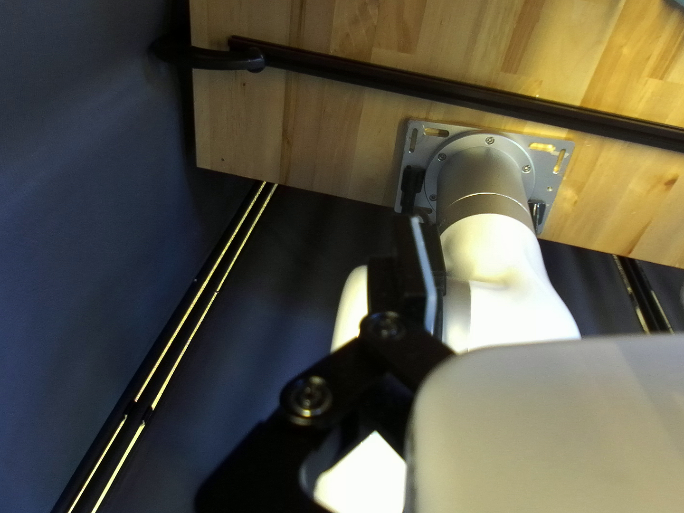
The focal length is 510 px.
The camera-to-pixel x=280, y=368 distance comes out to 74.9 cm.
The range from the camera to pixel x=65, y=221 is 45.0 cm.
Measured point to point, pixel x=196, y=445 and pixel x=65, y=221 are 34.2 cm apart.
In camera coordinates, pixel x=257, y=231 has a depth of 93.0 cm.
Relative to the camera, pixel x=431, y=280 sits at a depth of 11.5 cm.
